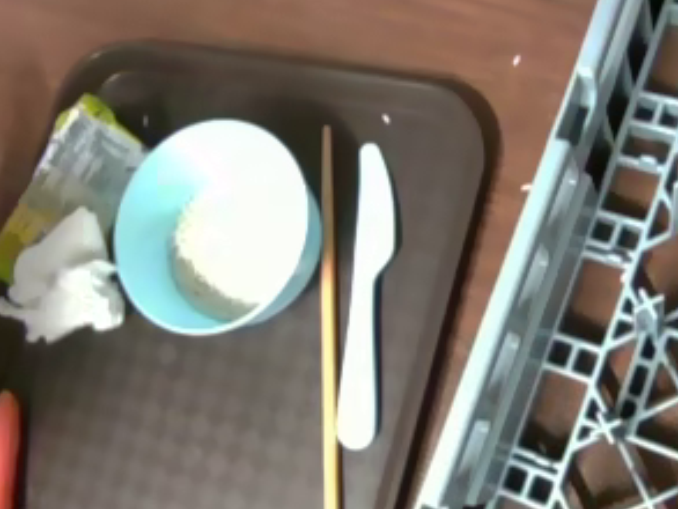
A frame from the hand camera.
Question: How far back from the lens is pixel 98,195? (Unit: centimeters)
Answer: 49.0 cm

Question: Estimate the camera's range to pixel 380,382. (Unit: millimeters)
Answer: 410 mm

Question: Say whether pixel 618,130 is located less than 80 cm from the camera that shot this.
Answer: yes

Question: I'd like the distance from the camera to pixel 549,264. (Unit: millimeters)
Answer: 334 mm

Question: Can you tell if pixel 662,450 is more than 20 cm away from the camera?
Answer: yes

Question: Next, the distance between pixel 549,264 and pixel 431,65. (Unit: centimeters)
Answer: 16.7 cm

